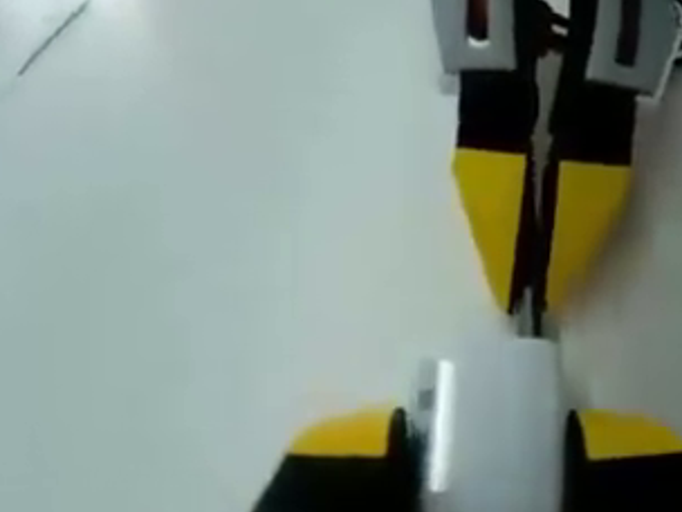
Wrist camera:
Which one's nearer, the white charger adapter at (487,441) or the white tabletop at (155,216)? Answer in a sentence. From the camera's viewpoint, the closer of the white charger adapter at (487,441) and the white tabletop at (155,216) is the white charger adapter.
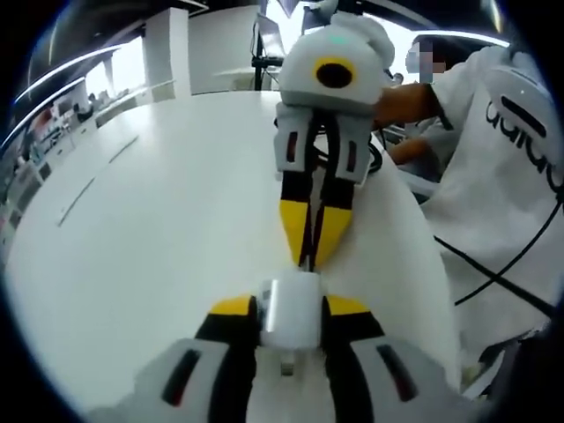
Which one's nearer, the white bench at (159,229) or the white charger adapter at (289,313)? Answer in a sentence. From the camera's viewpoint, the closer of the white bench at (159,229) and the white charger adapter at (289,313) is the white charger adapter.
